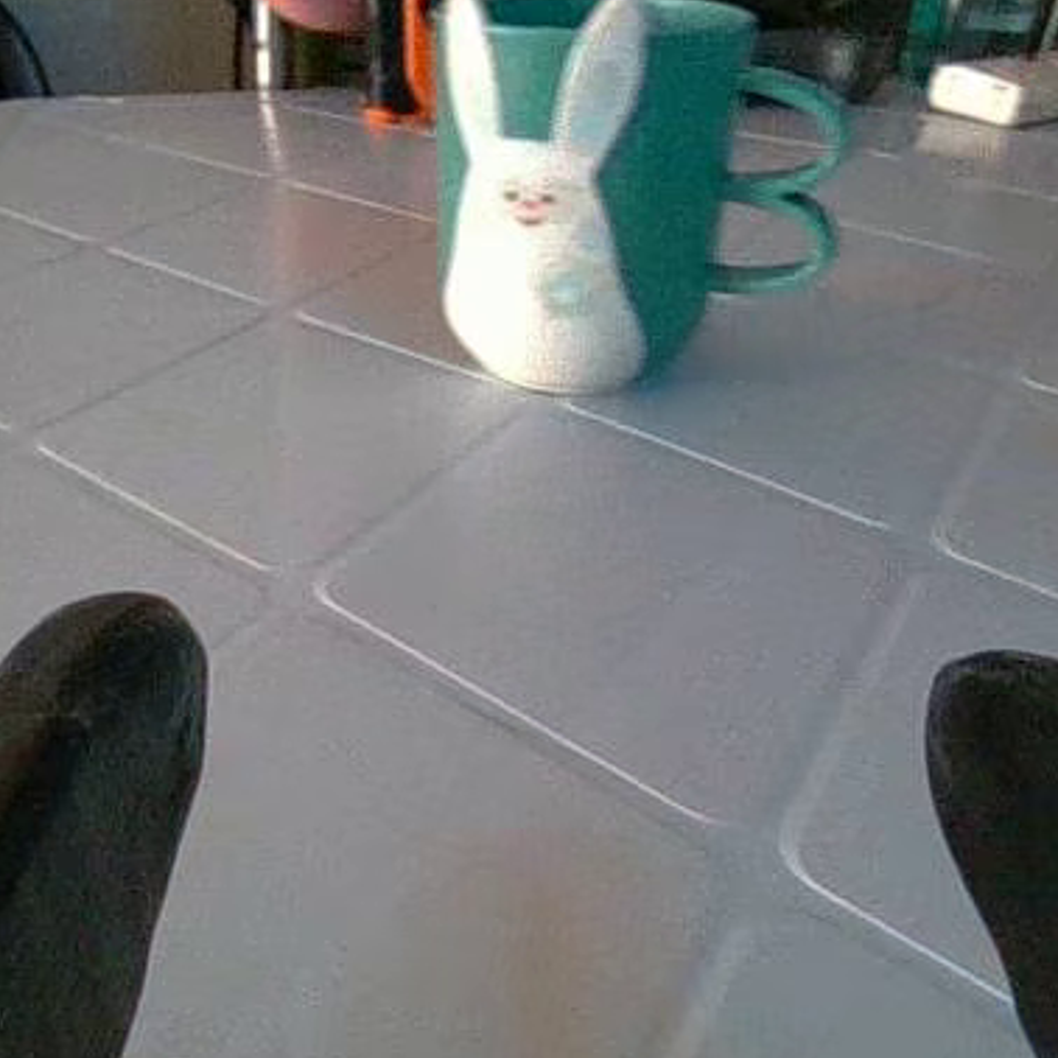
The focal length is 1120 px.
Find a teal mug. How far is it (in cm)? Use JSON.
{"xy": [583, 102], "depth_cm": 25.0}
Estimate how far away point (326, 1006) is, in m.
0.149
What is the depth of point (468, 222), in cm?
28.6
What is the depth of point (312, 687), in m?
0.203
